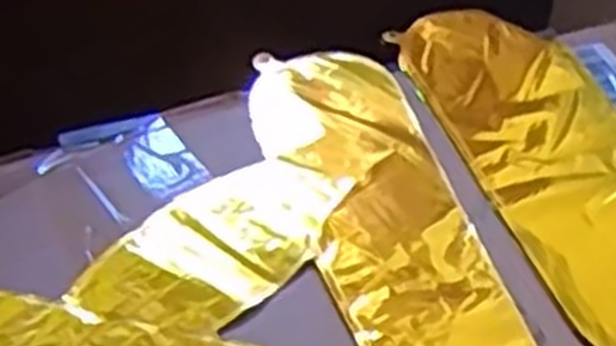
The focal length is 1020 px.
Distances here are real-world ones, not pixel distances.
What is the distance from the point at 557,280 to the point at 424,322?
9.3cm

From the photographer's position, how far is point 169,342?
1.898 feet

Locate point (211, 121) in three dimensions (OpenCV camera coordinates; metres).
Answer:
(-0.066, -0.036, 0.723)

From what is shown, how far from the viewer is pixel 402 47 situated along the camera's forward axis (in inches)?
30.95

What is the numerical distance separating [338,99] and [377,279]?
180 millimetres

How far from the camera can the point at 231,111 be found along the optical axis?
0.723 m

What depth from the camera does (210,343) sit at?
574 mm

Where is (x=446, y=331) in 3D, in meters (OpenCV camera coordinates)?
(0.081, 0.092, 0.585)

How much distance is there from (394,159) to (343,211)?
0.074 metres

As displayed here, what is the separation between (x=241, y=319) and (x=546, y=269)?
0.190 m

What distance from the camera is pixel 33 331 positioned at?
57.9cm

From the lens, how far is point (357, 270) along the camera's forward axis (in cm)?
61.5

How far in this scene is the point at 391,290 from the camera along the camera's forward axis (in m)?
0.607

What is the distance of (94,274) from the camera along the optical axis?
0.616 metres

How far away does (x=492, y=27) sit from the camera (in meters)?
0.811

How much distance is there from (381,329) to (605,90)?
0.983 ft

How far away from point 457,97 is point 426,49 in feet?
0.194

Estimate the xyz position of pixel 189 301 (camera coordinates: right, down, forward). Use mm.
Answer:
(-67, 74, 590)
